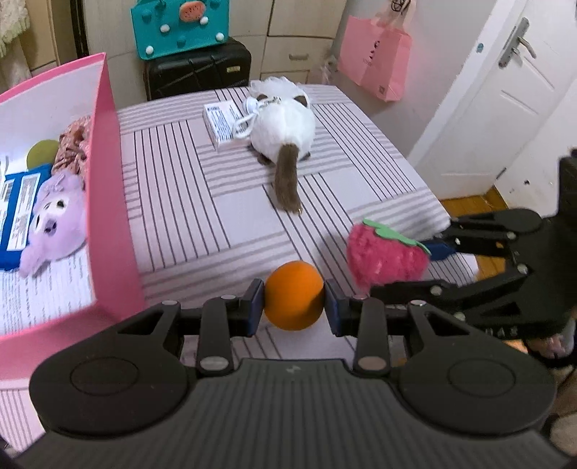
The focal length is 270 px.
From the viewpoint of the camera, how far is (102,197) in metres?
0.14

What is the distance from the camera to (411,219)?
0.30 meters

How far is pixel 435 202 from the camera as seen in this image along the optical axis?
0.33 meters

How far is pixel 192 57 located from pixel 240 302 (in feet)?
2.71

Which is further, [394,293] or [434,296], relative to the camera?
[394,293]

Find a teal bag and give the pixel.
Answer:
(180,25)

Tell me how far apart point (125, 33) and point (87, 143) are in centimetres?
78.1

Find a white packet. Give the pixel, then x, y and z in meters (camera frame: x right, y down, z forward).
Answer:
[221,122], at (-0.080, -0.116, 0.289)

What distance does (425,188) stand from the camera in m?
0.34

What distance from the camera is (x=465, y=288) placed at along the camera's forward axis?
0.434 ft

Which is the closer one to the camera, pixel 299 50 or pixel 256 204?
pixel 256 204

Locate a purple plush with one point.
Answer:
[54, 220]

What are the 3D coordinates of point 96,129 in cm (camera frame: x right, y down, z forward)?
(-13.8, -6.7, 14.6)

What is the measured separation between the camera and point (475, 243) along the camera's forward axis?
175 millimetres

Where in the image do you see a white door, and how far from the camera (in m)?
(494, 105), 0.731 m

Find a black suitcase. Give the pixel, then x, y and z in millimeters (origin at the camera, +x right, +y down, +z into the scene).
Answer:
[196, 70], at (-291, -469, 698)

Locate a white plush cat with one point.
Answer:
(283,120)

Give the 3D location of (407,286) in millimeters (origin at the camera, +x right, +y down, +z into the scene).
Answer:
(75, 41, 158)

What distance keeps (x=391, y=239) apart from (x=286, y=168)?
0.389ft

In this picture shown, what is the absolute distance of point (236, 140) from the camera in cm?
28.6

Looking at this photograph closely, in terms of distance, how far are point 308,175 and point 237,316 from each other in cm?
22.3

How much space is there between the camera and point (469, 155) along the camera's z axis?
1.00 m

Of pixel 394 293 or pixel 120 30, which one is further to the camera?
pixel 120 30
